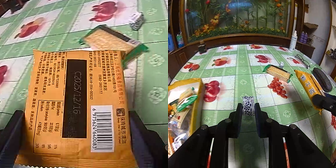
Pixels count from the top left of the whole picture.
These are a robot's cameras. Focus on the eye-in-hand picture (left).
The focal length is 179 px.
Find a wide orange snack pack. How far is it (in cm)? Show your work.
Position in the image: (76, 105)
Opposite edges: (25, 110), (127, 110)
Size in pixels = 127 - 25 = 102 px
True size ≈ 6.6 cm
Distance = focal length * true size / size in pixels = 179 * 6.6 / 102 = 11.6 cm
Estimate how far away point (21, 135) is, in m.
0.10
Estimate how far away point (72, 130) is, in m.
0.10
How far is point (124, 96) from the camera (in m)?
0.12
